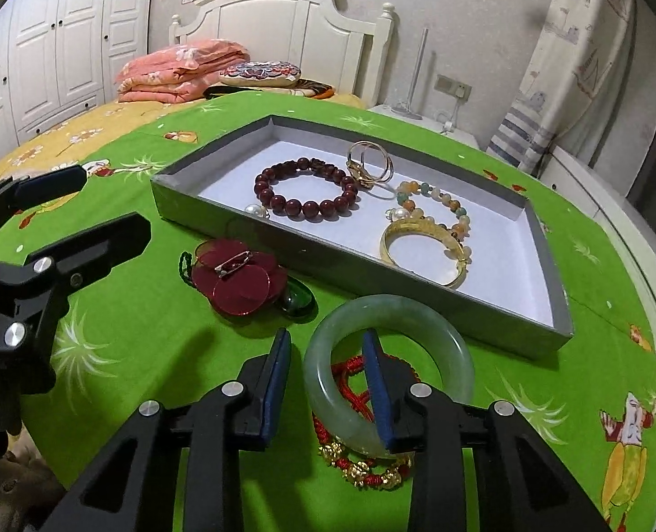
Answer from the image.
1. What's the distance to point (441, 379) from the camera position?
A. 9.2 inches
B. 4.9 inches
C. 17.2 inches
B.
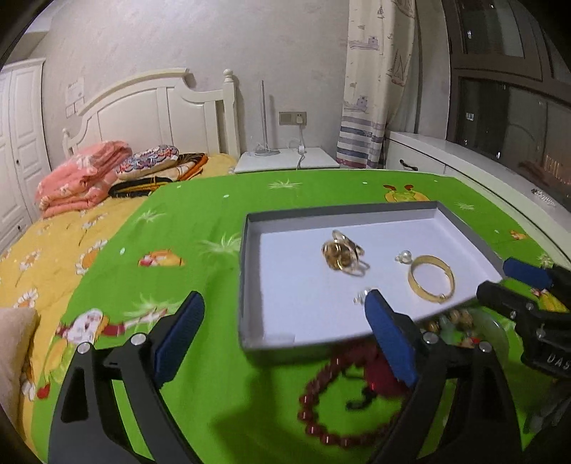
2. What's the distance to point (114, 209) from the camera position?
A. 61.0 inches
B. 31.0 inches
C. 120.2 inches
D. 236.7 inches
B.
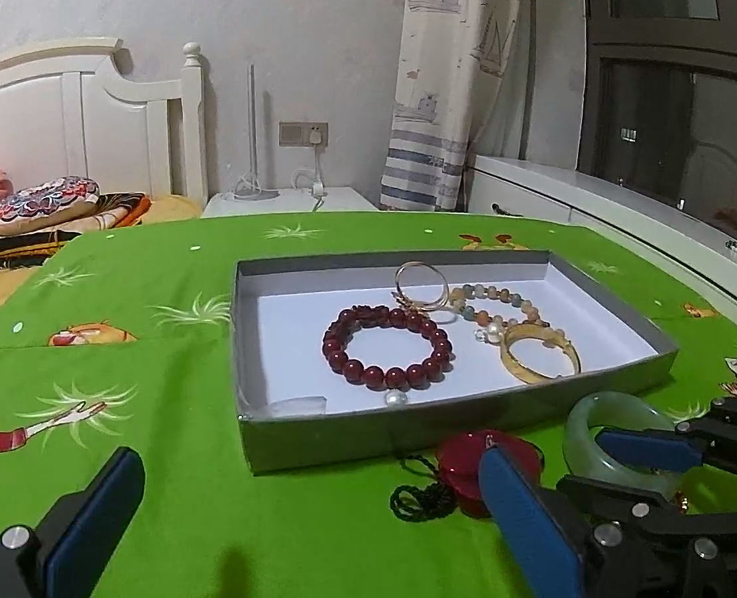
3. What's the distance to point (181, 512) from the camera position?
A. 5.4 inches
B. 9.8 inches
A.
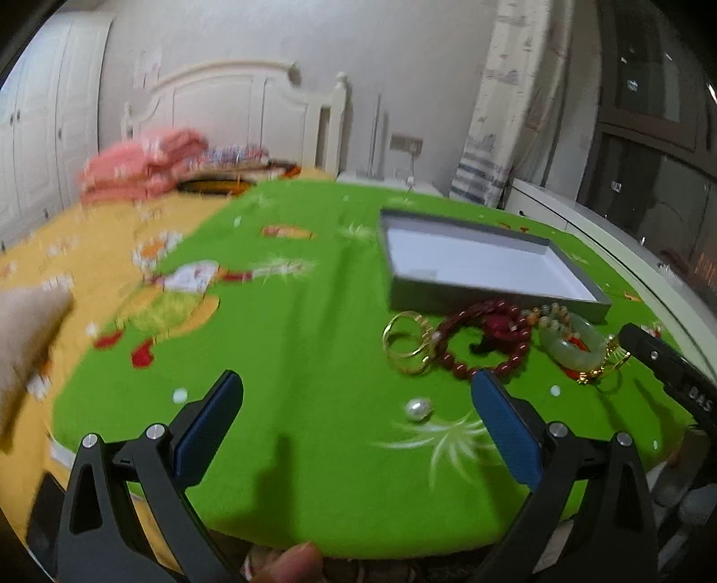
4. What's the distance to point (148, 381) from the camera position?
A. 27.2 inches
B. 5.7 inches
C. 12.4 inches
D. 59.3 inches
B.
